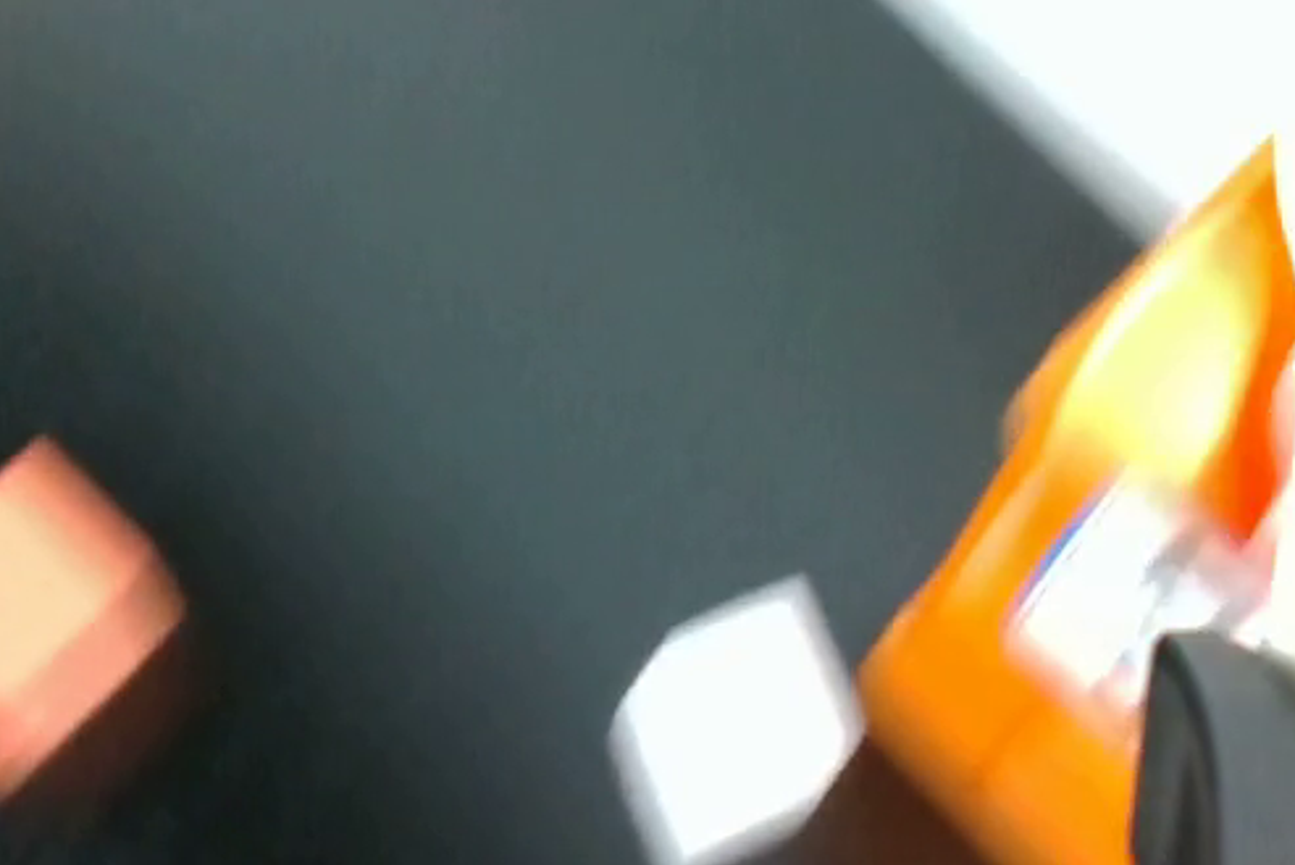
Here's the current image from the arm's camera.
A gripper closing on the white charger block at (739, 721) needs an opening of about 5.8 cm.
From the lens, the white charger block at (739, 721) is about 35.4 cm away.
